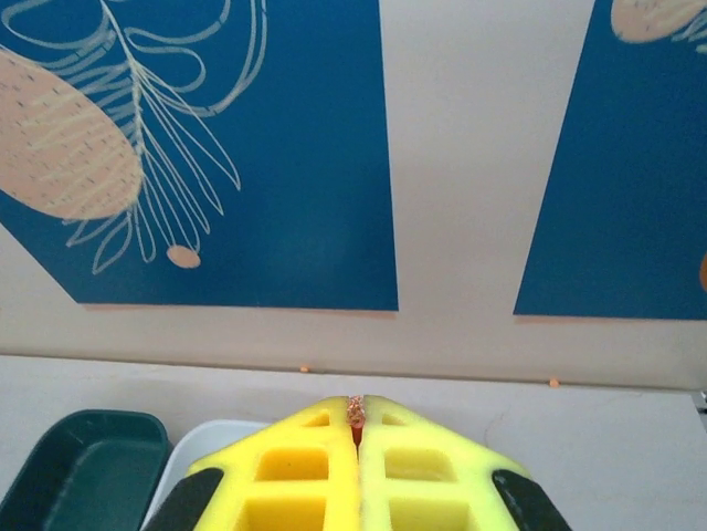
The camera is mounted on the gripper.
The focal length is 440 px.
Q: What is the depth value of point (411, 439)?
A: 3 inches
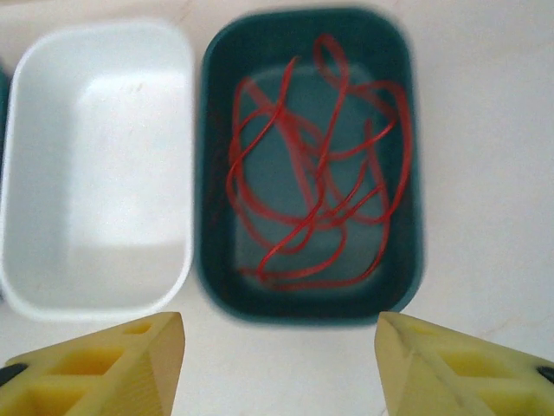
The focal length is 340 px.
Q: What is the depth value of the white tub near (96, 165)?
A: 13 inches
